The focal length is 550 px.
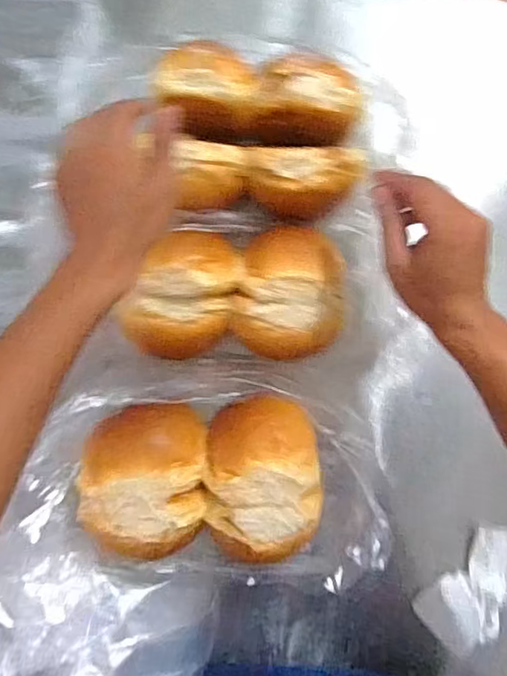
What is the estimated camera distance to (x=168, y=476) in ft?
1.823

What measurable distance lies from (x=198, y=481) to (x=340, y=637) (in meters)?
0.256

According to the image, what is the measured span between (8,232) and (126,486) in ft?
0.992

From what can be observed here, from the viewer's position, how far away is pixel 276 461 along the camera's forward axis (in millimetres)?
544

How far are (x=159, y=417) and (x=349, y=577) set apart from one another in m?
0.238

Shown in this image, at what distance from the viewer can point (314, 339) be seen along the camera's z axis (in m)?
0.544

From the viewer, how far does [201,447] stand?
0.583 m

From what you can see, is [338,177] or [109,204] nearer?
[109,204]

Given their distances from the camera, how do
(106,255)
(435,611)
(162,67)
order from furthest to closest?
(435,611)
(162,67)
(106,255)

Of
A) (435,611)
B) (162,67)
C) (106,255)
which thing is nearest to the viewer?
(106,255)

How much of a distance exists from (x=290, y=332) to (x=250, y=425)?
10.1 centimetres

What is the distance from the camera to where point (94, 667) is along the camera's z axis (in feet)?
1.952

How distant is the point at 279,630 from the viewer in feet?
2.223

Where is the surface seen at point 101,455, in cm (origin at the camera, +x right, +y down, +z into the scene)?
(-14.0, 10.3, 55.7)

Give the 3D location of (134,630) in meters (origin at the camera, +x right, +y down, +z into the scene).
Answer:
(-0.111, 0.269, 0.599)

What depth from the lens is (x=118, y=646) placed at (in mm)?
593

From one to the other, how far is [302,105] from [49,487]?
423mm

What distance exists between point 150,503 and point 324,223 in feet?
1.028

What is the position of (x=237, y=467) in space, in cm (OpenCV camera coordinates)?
(-1.3, 11.6, 55.9)

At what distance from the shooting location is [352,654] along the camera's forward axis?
2.196 ft

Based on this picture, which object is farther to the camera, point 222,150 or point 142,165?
point 222,150

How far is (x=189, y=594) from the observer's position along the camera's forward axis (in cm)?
63.6

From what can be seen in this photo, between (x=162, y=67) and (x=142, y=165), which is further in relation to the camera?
(x=162, y=67)
